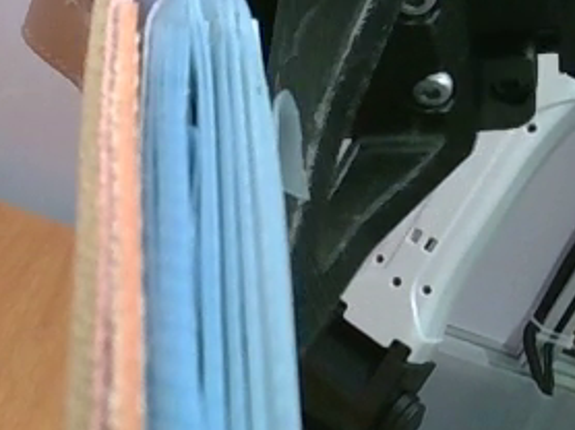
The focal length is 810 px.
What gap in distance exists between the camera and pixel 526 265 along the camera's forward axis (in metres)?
0.846

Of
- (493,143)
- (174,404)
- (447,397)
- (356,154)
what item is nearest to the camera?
(174,404)

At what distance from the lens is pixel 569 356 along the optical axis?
88.5cm

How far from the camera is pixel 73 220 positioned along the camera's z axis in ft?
2.685

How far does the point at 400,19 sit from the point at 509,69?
31mm

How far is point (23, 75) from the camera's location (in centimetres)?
76.3

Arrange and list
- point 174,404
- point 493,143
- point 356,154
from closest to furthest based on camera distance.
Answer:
point 174,404 → point 356,154 → point 493,143

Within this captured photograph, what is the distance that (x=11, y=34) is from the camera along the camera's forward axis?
74.8 cm

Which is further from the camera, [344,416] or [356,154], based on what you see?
[344,416]

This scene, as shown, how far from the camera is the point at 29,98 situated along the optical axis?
2.529 feet

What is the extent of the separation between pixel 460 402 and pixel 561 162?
0.247 meters

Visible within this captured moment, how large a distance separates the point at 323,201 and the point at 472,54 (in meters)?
0.059

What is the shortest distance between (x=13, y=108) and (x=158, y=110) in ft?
2.478

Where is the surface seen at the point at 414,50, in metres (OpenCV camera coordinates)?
(0.023, -0.030, 0.151)

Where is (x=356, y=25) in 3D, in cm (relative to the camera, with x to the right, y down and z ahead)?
(1.0, -2.8, 12.3)

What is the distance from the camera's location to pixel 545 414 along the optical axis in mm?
797

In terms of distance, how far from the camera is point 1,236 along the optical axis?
0.720m

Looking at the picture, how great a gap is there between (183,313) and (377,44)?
0.075 m

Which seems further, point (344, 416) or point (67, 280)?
point (67, 280)

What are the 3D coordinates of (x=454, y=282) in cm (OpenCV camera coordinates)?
(9.7, 4.0, 49.2)

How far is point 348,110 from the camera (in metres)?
0.124

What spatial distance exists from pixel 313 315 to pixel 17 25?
0.701m

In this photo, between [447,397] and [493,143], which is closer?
[493,143]
